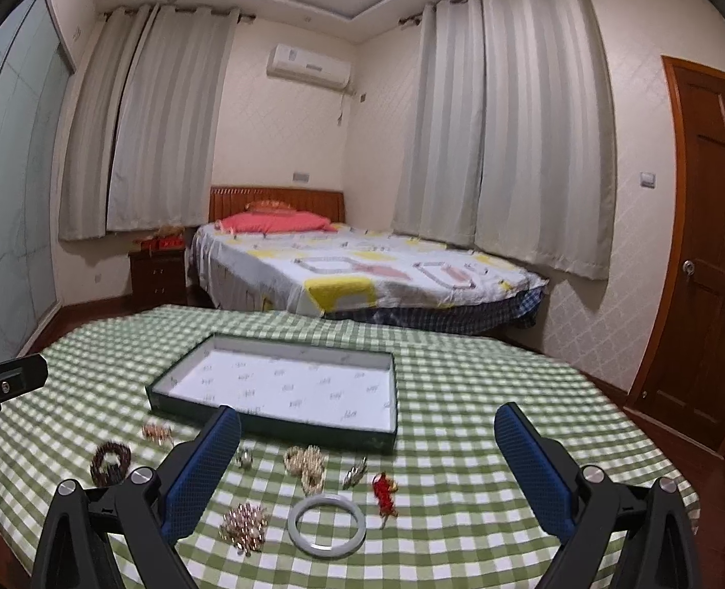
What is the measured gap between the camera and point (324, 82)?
8.464 feet

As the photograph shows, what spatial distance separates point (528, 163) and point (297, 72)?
2234 millimetres

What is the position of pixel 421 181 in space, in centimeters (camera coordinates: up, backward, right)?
(84.7, -221.1, 43.7)

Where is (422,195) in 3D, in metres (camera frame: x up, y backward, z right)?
(0.739, -2.222, 0.443)

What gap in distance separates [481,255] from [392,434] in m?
1.659

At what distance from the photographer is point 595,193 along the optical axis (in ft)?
3.911

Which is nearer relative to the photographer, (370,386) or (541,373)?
(370,386)

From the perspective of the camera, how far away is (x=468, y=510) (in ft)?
0.769

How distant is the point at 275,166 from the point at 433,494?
9.605ft

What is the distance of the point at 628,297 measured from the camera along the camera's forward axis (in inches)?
46.19

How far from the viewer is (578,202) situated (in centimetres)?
129.1

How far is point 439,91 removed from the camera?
1.884 m

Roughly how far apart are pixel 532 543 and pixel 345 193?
3.205 metres

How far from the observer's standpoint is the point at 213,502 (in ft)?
0.716

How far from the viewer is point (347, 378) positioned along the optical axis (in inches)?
18.63

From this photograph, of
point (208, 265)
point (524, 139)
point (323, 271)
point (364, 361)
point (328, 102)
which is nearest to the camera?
point (364, 361)

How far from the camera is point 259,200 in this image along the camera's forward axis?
2.600 m

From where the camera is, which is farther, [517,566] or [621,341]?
[621,341]

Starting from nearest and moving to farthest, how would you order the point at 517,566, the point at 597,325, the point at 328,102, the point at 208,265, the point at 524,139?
1. the point at 517,566
2. the point at 597,325
3. the point at 524,139
4. the point at 208,265
5. the point at 328,102

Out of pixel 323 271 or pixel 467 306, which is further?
pixel 467 306

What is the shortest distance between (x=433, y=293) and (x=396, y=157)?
1.869 m

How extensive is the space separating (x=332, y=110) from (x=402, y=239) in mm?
1716

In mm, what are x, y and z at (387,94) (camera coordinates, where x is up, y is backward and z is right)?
(1873, -2483, 221)
